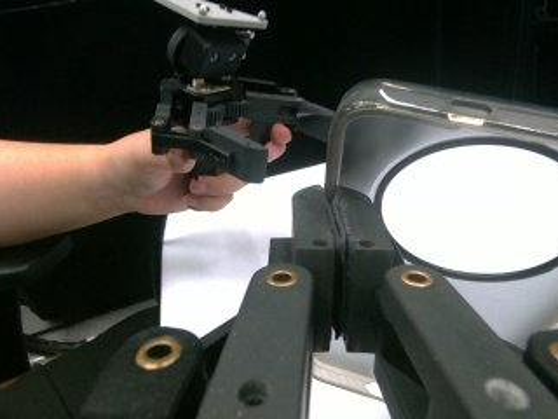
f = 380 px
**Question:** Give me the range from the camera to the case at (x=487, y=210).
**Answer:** About 0.120m from the camera.

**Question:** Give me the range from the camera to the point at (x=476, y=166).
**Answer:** About 0.104m from the camera.

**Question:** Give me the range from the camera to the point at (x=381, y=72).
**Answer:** About 1.269m from the camera.

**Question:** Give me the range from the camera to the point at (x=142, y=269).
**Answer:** About 1.304m from the camera.

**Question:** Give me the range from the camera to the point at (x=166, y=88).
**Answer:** About 0.268m from the camera.

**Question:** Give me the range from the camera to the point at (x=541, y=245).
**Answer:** About 0.127m from the camera.

